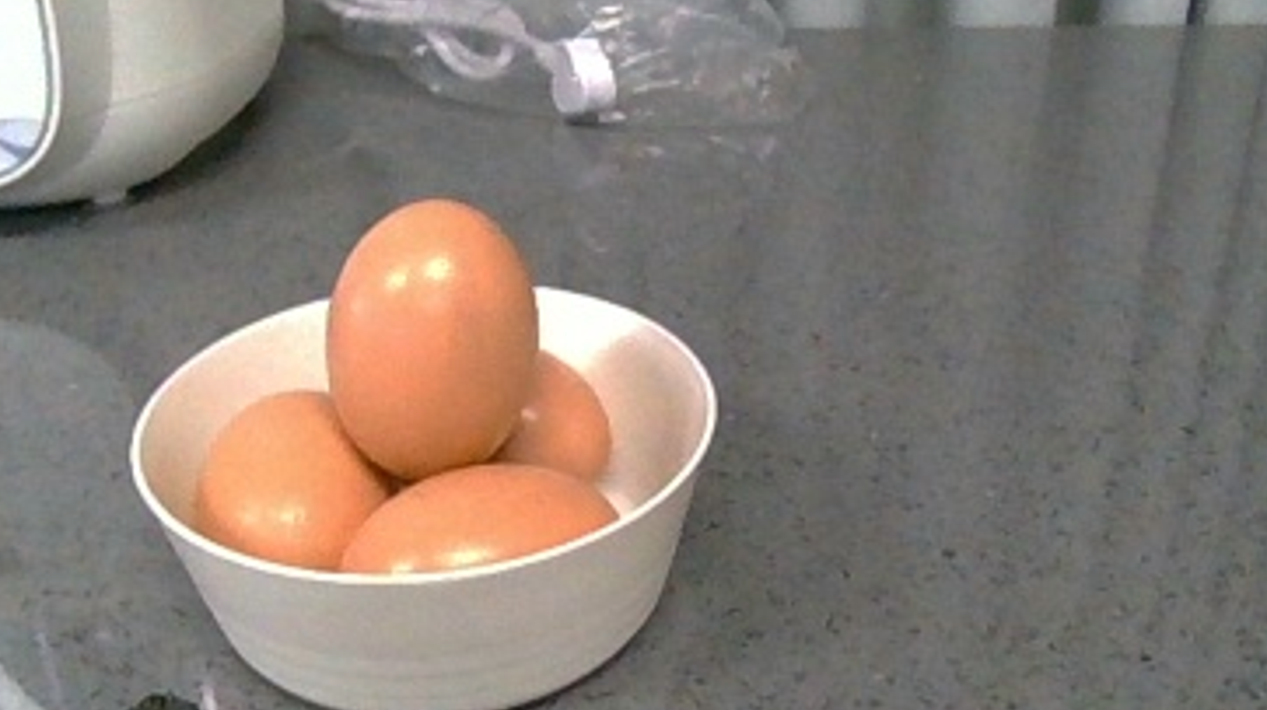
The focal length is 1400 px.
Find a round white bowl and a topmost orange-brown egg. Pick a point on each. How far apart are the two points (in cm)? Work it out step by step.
Round white bowl: at (470, 641), depth ≈ 25.0 cm
Topmost orange-brown egg: at (432, 316), depth ≈ 26.3 cm
Difference in the image plane ≈ 6.0 cm
Depth difference = 26.3 − 25.0 = 1.3 cm
Distance = √(difference in the image plane² + depth difference²) = √(6.0² + 1.3²) = 6.1 cm
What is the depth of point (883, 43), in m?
0.680
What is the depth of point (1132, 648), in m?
0.288
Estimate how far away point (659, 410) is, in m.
0.308
